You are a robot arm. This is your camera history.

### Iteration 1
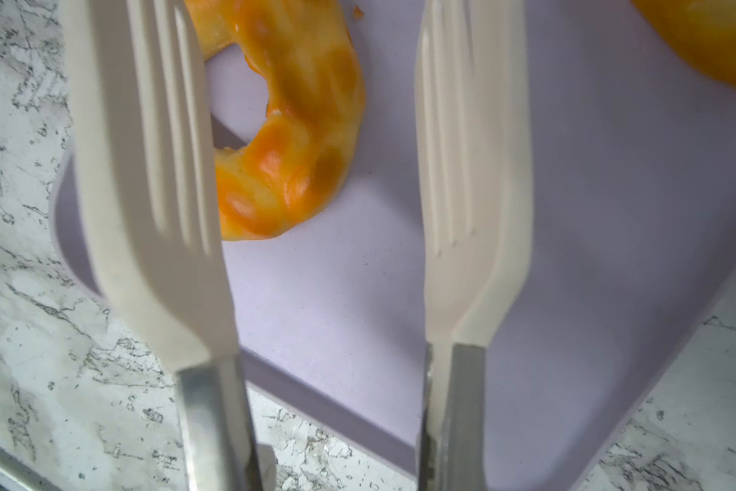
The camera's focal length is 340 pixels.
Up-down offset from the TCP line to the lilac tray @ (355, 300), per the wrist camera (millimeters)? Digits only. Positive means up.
5


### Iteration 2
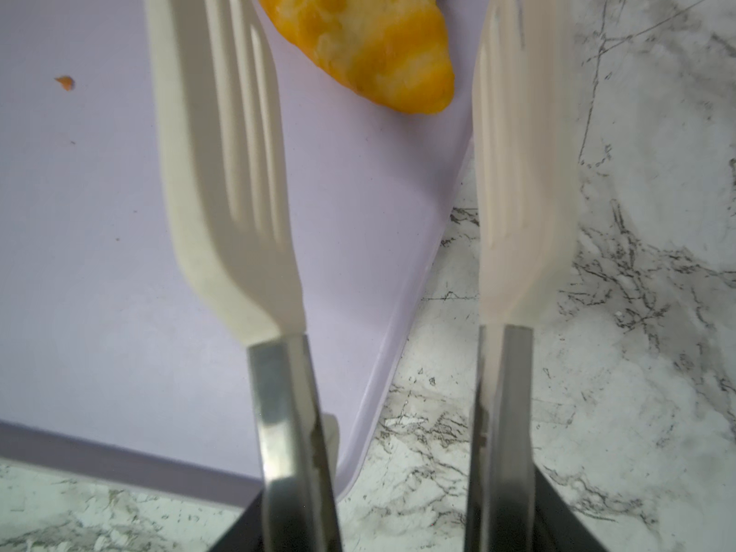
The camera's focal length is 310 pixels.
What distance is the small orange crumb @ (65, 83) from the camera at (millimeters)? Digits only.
134


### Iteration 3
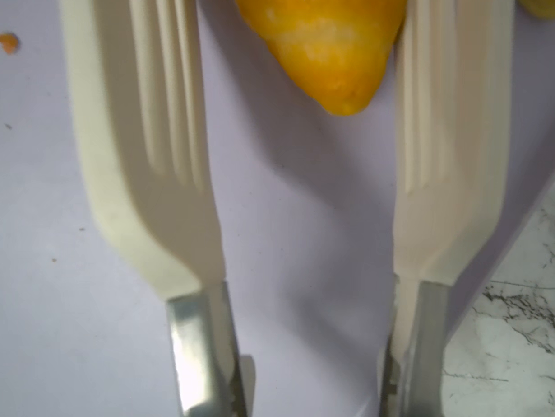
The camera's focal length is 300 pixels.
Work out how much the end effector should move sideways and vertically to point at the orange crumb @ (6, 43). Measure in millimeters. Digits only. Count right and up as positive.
-92, 91

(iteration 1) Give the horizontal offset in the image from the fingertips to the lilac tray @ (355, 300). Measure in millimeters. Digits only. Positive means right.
3

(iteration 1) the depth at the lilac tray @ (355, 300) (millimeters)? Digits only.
162

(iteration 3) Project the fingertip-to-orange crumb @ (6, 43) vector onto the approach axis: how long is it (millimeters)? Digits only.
42

